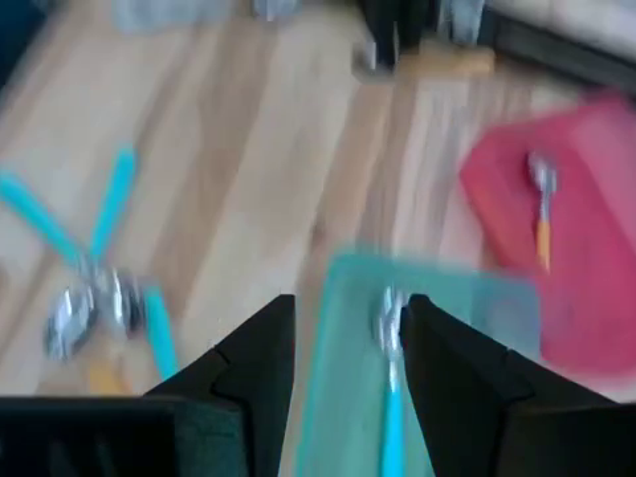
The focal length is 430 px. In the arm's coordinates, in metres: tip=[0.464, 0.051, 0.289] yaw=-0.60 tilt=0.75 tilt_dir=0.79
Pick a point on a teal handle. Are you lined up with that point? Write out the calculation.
Teal handle: pixel (12, 191)
Where the gripper would land, going straight down: (266, 382)
Gap right in the image: about -0.233 m
Gap up in the image: about 0.156 m
Image right, in the arm's axes = (cos(yaw), sin(yaw)) = (cos(-0.60), sin(-0.60)) = (0.825, -0.565)
Image up, in the arm's axes = (-sin(yaw), cos(yaw)) = (0.565, 0.825)
Move = gap right * image right + gap up * image up = -0.233 * (0.825, -0.565) + 0.156 * (0.565, 0.825) = (-0.104, 0.260) m
New position = tip + move = (0.464, 0.051) + (-0.104, 0.260) = (0.360, 0.311) m
Distance to move = sqrt((-0.104)^2 + 0.260^2) = 0.280 m
Lined up (within 0.02 m)? 0.280 >= 0.02, so no
